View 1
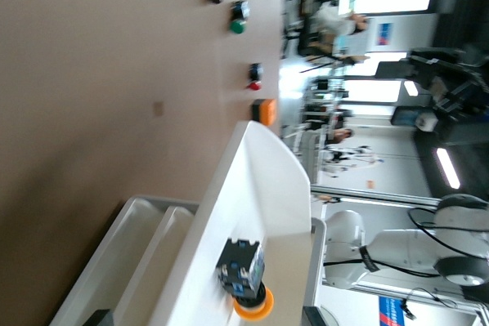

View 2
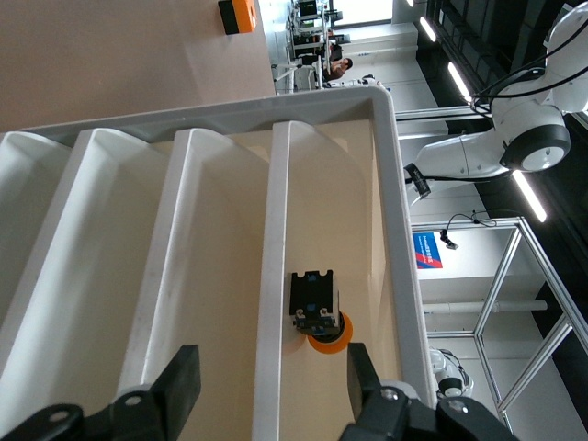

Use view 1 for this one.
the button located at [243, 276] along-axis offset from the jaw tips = 89 mm
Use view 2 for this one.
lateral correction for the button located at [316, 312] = right
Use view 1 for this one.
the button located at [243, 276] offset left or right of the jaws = 21 mm to the right
